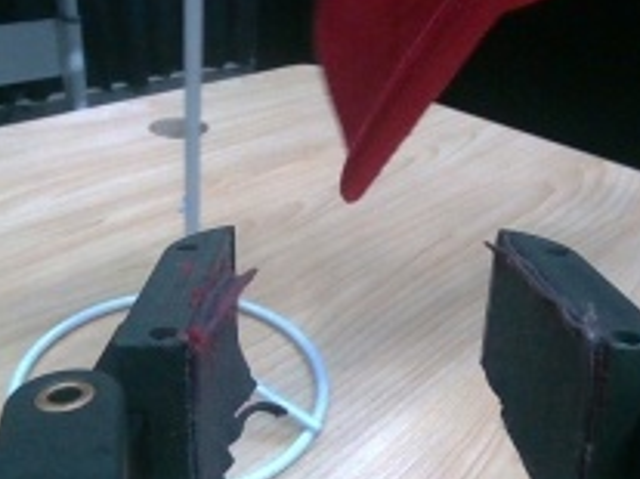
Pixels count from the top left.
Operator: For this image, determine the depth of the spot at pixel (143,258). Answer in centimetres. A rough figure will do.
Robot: 39 centimetres
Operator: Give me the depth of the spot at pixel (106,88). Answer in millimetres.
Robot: 2472 millimetres
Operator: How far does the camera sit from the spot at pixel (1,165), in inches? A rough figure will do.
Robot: 19 inches
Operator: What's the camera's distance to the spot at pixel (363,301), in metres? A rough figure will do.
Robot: 0.37 metres
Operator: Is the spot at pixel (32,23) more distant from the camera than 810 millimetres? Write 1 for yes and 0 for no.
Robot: 1
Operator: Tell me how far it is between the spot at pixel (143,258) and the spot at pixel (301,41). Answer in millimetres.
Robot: 1352 millimetres
